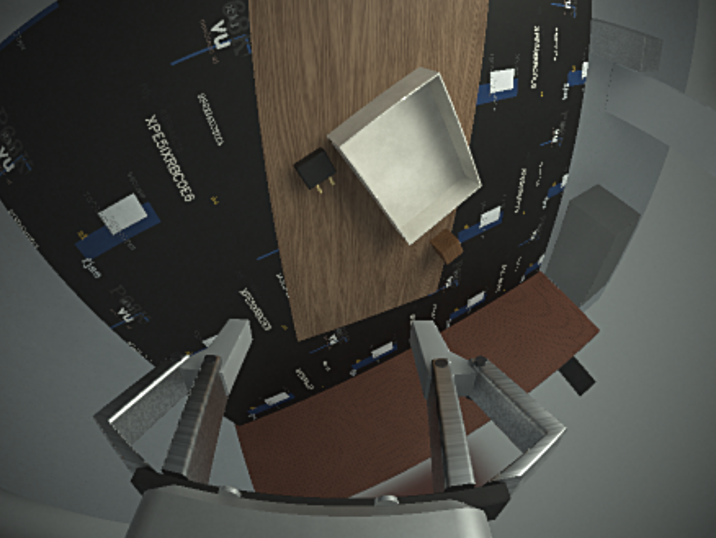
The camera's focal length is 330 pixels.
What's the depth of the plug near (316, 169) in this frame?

Around 374 millimeters.

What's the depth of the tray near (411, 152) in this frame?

Around 434 millimeters.

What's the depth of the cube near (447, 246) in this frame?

Around 558 millimeters.

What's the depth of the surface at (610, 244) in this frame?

Around 1822 millimeters.

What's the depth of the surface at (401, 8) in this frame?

Around 292 millimeters.

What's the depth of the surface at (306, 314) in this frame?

Around 566 millimeters.

